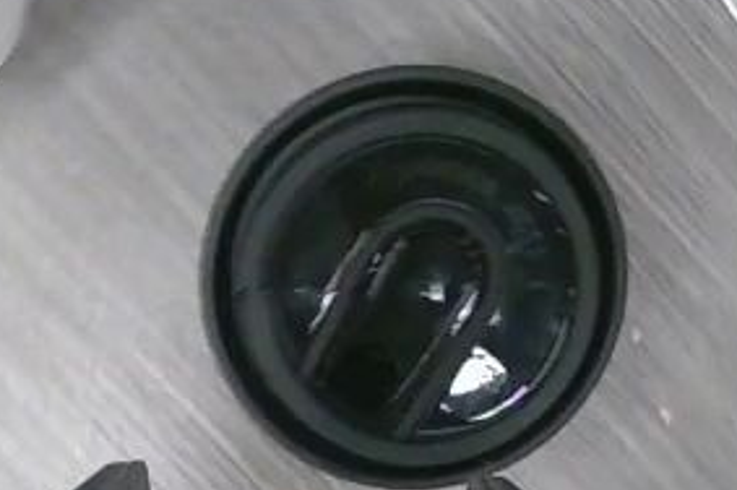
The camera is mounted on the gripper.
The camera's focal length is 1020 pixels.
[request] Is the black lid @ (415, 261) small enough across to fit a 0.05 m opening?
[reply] no
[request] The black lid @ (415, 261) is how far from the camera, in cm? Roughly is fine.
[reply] 20 cm
